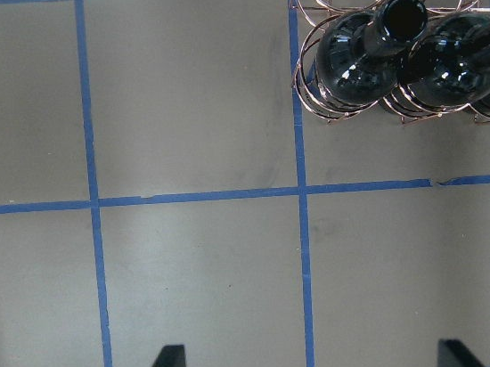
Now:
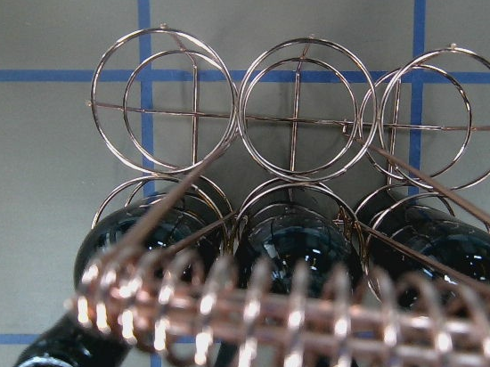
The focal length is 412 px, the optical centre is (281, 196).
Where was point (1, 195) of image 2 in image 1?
[182, 81]
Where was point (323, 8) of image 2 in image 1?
out of view
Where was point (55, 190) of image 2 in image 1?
[224, 75]
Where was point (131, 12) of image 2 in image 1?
out of view
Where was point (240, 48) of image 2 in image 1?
out of view
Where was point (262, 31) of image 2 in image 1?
out of view
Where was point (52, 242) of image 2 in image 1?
[221, 117]
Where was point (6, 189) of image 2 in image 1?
[186, 76]
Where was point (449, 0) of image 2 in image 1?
out of view
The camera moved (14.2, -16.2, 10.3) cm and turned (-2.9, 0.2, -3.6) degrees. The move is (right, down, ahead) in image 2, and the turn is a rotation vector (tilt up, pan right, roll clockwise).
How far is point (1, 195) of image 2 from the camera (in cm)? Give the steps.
Match in image 1: (182, 81)
Lens distortion: small
Without the rotation = (182, 81) rotated by (2.9, -0.2, 3.6) degrees = (187, 52)
Disparity in x = 187 − 1 = 186 px
Pixels from centre = 187 − 281 = -94 px
Depth = (focal length × move right − pixels from centre × move ahead) ÷ disparity = (412 × 14.2 − (-94) × 10.3) ÷ 186 = (5850.4 − (-968.2)) ÷ 186 = 6818.6 ÷ 186 = 36.7 cm
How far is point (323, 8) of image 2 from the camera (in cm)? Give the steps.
Match in image 1: out of view, so can't triangulate
Estimated depth ≈ 35.0 cm
